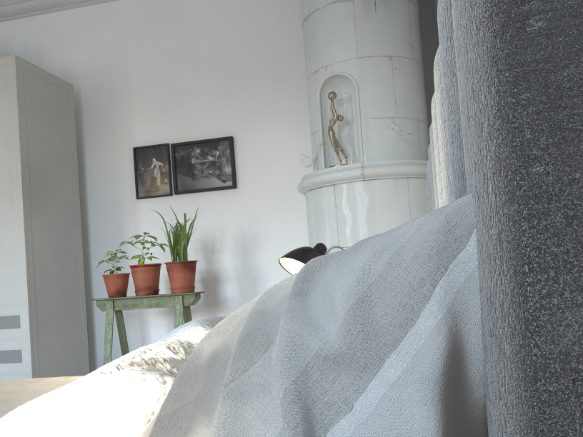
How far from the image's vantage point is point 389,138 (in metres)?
3.14

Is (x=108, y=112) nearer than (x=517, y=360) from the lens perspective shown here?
No

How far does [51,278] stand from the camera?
145 inches

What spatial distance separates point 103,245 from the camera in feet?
13.7

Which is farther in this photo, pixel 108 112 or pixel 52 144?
pixel 108 112

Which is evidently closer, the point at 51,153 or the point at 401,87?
the point at 401,87

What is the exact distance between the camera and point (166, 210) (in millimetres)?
4095

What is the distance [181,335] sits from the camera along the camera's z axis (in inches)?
47.8

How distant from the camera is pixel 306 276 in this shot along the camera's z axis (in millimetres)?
454

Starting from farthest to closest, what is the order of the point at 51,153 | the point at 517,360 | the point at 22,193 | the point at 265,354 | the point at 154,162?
the point at 154,162 → the point at 51,153 → the point at 22,193 → the point at 265,354 → the point at 517,360

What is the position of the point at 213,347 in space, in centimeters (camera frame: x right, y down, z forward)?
(-6, 10, 50)

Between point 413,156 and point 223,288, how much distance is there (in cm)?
150

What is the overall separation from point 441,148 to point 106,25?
13.3 feet

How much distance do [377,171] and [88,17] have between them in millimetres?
2471

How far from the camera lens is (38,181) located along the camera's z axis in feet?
12.0

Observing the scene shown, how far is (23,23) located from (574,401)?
4804 millimetres

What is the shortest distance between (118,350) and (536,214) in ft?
13.5

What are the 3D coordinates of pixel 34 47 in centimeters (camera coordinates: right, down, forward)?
(-178, -118, 437)

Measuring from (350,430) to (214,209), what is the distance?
369 centimetres

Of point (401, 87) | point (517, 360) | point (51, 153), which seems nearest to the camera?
point (517, 360)

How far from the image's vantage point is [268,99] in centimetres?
401

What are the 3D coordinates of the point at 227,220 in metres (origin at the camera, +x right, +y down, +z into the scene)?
(-0.41, 0.02, 4.01)

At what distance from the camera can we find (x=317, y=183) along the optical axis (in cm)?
317
